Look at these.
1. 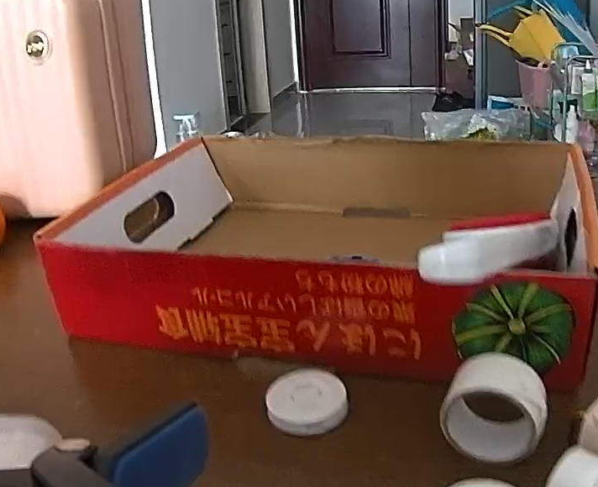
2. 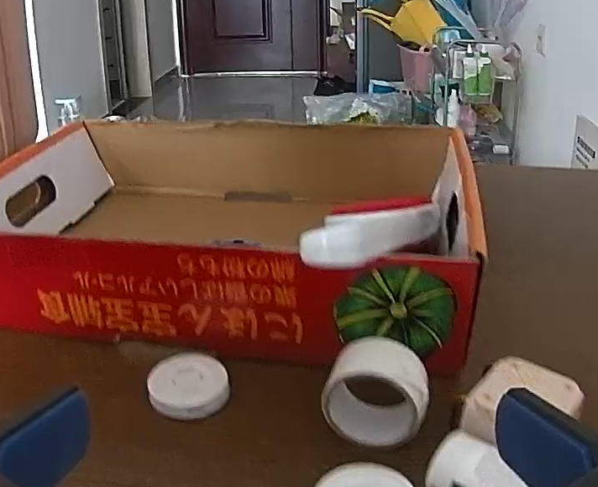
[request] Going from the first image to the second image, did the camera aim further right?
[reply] yes
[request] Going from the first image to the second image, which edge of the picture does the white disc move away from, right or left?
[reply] right
